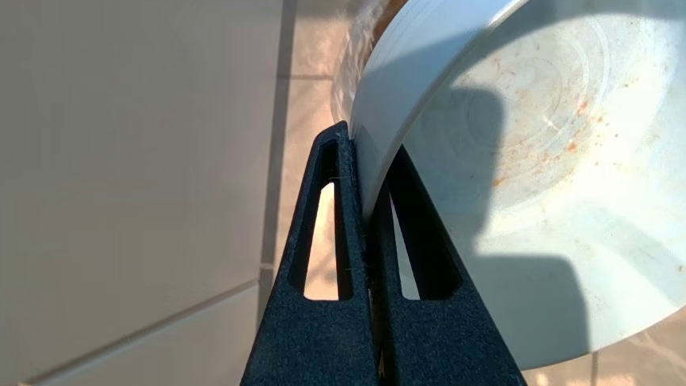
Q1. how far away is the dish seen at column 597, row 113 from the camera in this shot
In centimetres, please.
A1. 16.5 cm

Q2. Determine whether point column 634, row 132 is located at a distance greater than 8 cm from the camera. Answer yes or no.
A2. yes

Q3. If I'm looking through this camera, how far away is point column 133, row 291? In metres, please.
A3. 0.326 m

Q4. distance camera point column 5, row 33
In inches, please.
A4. 8.1 in

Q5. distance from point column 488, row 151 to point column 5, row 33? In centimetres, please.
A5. 20.1 cm

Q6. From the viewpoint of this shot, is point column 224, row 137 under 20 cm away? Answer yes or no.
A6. no

